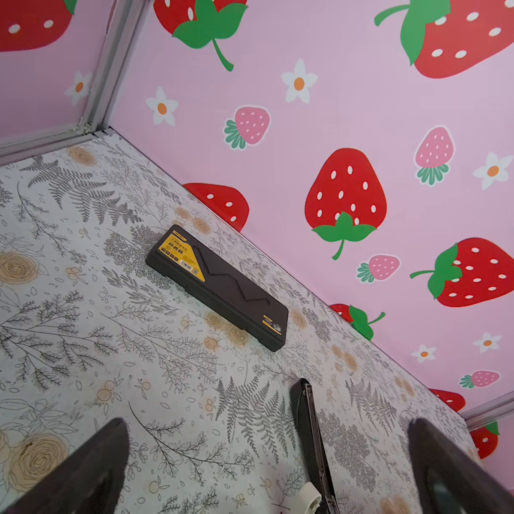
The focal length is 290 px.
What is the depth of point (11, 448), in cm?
22.3
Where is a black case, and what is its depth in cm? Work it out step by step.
Pixel: (223, 290)
Edge pixels: (158, 241), (285, 331)
Apparent span = sqrt((285 - 158)^2 + (331 - 241)^2) = 156 px
Physical span ≈ 24.3 cm
Distance = focal length * physical span / apparent span = 290 * 24.3 / 156 = 45.2 cm
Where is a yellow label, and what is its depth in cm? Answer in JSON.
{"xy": [175, 249], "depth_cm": 43.7}
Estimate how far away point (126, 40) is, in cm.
50.0
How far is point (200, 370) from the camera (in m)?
0.371
